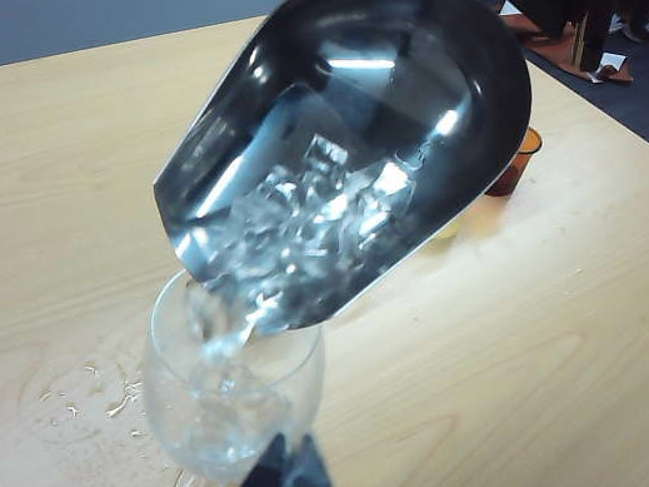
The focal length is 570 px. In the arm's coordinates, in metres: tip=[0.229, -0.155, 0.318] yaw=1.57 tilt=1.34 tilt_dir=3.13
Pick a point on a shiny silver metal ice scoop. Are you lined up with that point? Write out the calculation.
Shiny silver metal ice scoop: at (389, 63)
Where the gripper would land if lowered straight down: below the image
Offset right in the image ≈ 0.027 m
Offset up in the image ≈ 0.195 m
Image right, in the arm's axes = (cos(yaw), sin(yaw)) = (cos(1.57), sin(1.57)) = (0.001, 1.000)
Image up, in the arm's axes = (-sin(yaw), cos(yaw)) = (-1.000, 0.001)
Move = offset right · image right + offset up · image up = 0.027 · (0.001, 1.000) + 0.195 · (-1.000, 0.001) = (-0.195, 0.027) m
Goal = tip + move = (0.229, -0.155) + (-0.195, 0.027) = (0.034, -0.128) m
Distance to move = √((-0.195)² + 0.027²) = 0.197 m
Lined up (within 0.02 m)? 0.197 ≥ 0.02, so no
